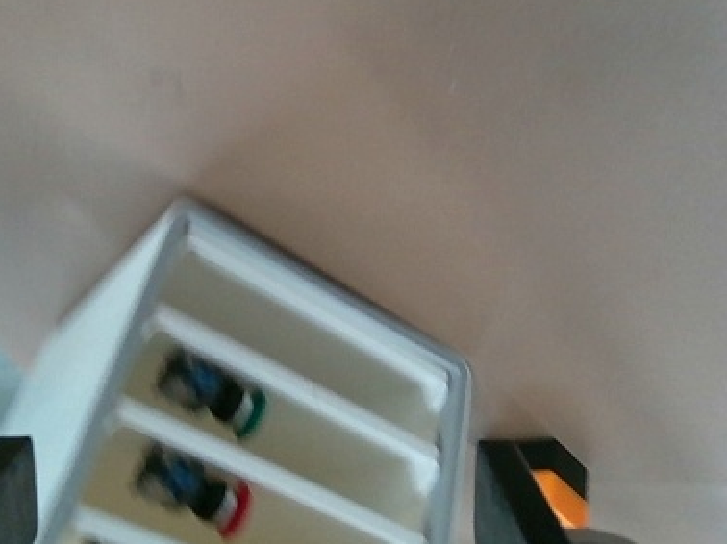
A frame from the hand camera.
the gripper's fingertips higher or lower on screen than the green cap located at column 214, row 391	lower
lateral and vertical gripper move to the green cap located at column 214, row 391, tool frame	left: 2.1 inches, down: 4.2 inches
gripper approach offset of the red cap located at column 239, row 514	13.1 inches
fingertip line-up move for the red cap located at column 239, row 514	left: 1.3 inches, down: 7.3 inches
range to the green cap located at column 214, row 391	20.9 inches
